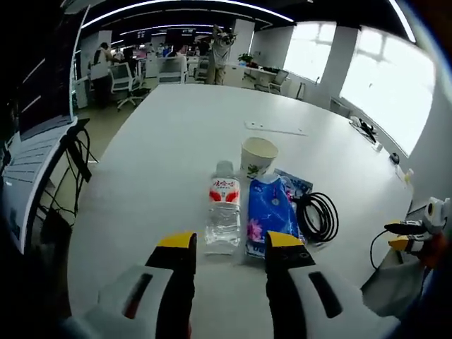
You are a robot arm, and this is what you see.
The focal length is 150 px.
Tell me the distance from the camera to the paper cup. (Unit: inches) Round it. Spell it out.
Eleven inches

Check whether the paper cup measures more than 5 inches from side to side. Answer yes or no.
No

